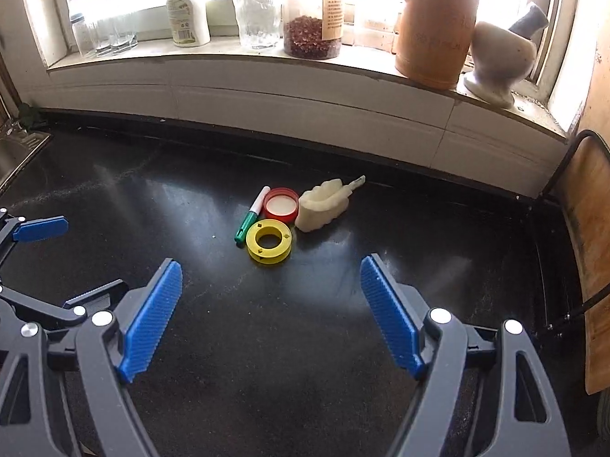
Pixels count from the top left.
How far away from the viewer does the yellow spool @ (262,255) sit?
around 12.8 in
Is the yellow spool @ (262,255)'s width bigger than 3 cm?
yes
